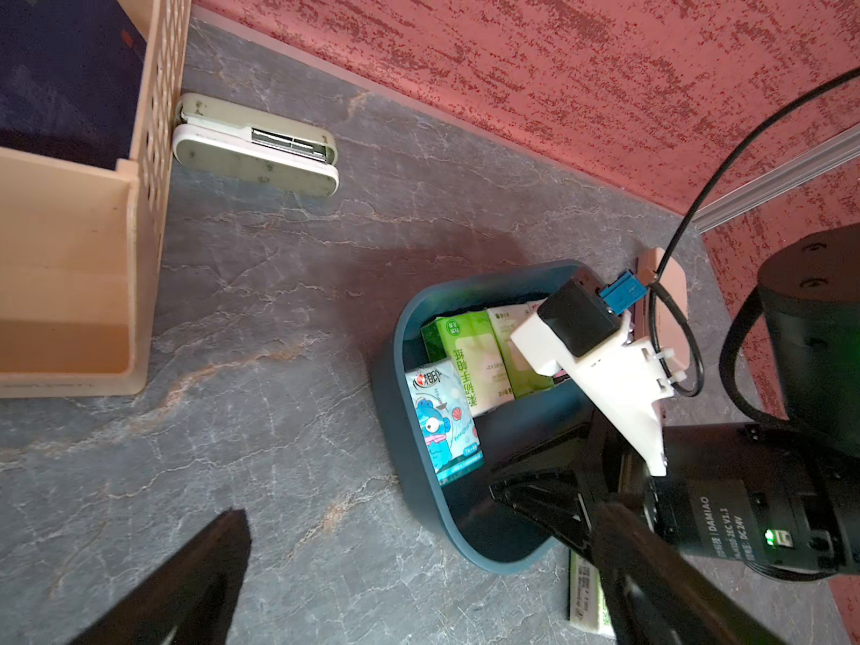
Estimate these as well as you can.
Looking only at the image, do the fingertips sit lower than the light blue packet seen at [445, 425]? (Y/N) Y
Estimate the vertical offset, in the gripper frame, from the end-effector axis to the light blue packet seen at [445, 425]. down 78 millimetres
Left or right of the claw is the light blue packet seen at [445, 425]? right
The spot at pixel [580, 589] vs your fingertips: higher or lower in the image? lower
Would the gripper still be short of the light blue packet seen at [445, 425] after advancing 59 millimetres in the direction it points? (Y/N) Y
